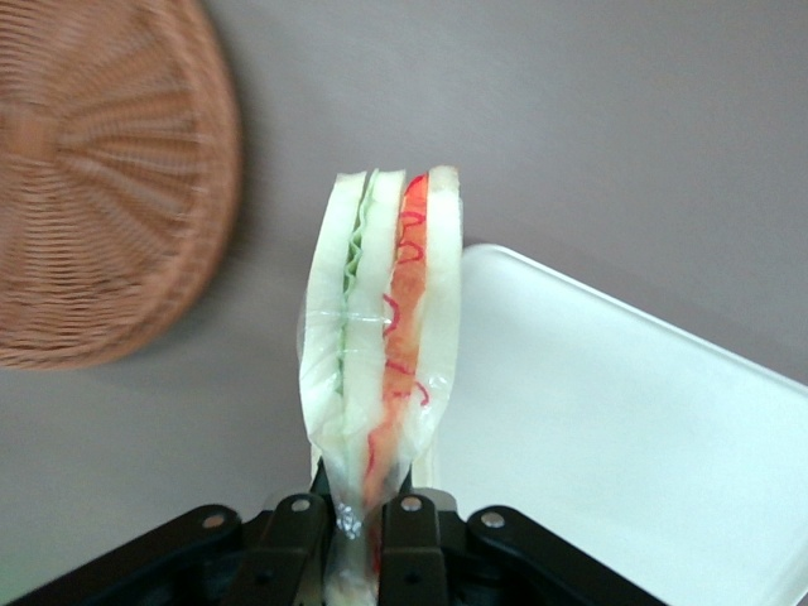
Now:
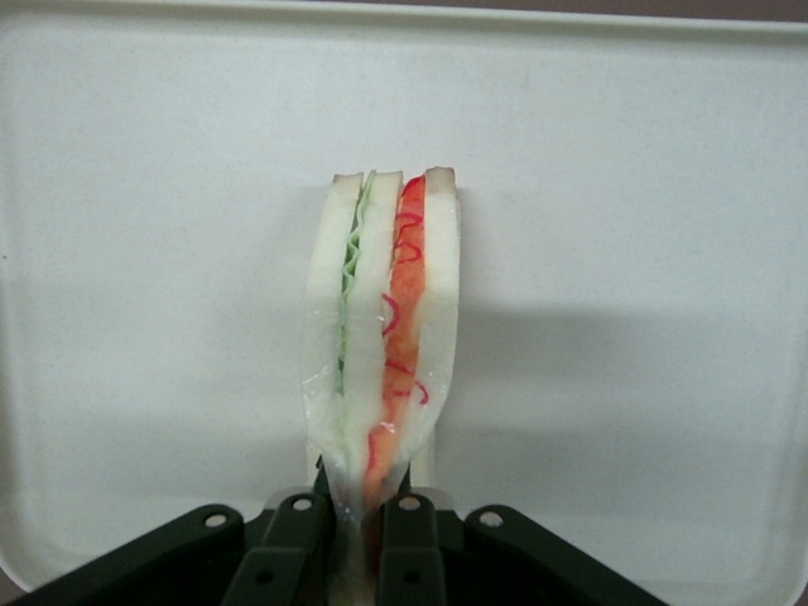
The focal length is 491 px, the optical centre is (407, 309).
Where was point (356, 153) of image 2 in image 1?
[630, 382]
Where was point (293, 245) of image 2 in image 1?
[572, 412]
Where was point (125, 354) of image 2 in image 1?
[451, 429]
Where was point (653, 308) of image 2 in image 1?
[736, 510]
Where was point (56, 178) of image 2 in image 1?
[465, 331]
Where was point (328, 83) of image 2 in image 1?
[634, 344]
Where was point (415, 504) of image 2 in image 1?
on the gripper
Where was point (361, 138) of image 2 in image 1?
[636, 376]
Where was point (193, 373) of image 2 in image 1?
[483, 452]
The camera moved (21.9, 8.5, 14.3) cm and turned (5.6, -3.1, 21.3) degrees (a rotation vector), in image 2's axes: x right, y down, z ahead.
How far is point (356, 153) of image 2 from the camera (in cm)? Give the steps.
Same point in image 1: (630, 382)
Lens distortion: small
Corrected for the turn = (630, 382) rotated by (-5.6, 3.1, -21.3) degrees = (686, 338)
Disparity in x = 686 - 356 = 330 px
Pixels from centre = 686 - 407 = 279 px
Depth = (focal length · move right - pixels from centre · move ahead) / disparity = (491 · 21.9 - 279 · 14.3) / 330 = (10752.9 - 3989.7) / 330 = 6763.2 / 330 = 20.5 cm
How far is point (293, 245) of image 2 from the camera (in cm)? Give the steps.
Same point in image 1: (572, 412)
Lens distortion: small
Corrected for the turn = (572, 412) rotated by (-5.6, 3.1, -21.3) degrees = (642, 389)
Disparity in x = 642 - 293 = 349 px
Pixels from centre = 642 - 407 = 235 px
Depth = (focal length · move right - pixels from centre · move ahead) / disparity = (491 · 21.9 - 235 · 14.3) / 349 = (10752.9 - 3360.5) / 349 = 7392.4 / 349 = 21.2 cm
